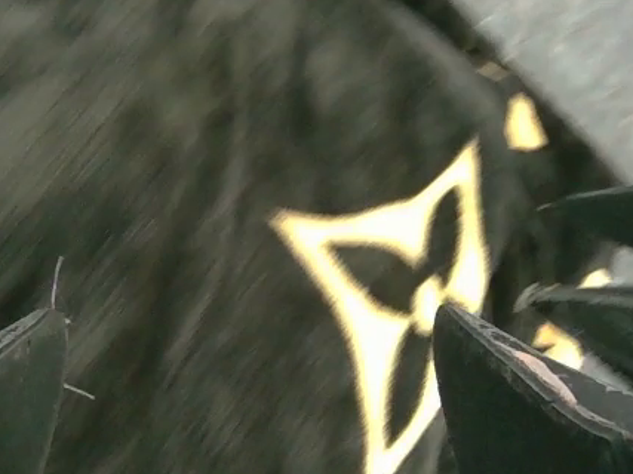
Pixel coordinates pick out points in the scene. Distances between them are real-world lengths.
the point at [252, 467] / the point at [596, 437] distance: 17.5 centimeters
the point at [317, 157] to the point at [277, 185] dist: 2.4 centimeters
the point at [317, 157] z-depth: 28.1 centimeters
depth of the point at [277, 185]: 27.0 centimeters
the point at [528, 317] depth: 41.7 centimeters
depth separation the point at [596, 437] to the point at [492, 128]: 26.3 centimeters
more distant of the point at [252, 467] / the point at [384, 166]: The point at [384, 166]
